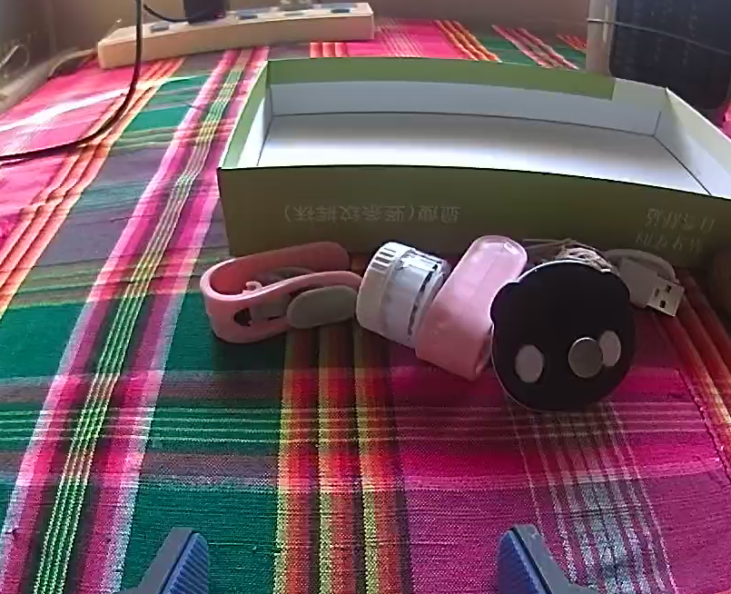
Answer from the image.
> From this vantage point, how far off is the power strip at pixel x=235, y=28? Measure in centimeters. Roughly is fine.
45 cm.
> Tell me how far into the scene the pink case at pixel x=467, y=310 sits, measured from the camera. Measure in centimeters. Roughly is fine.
15 cm.
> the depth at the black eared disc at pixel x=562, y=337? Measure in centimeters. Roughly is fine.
14 cm.
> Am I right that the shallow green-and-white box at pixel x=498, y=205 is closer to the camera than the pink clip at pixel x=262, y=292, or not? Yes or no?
No.
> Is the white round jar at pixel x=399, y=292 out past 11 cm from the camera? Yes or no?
Yes.
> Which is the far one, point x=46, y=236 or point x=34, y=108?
Point x=34, y=108.
